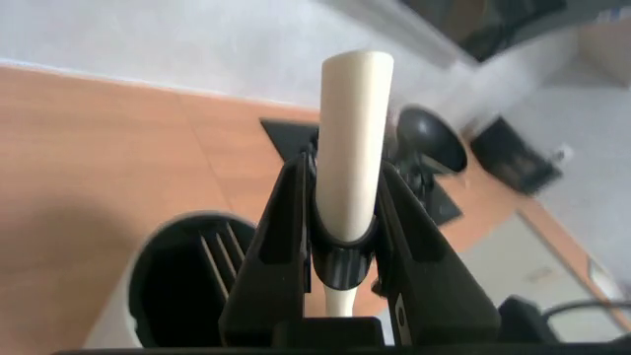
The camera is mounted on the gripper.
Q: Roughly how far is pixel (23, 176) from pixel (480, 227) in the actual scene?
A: 1.107 m
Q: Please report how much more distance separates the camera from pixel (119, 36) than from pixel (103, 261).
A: 0.166 m
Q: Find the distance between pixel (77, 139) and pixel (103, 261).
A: 0.193 m
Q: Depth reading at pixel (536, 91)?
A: 1.482 m
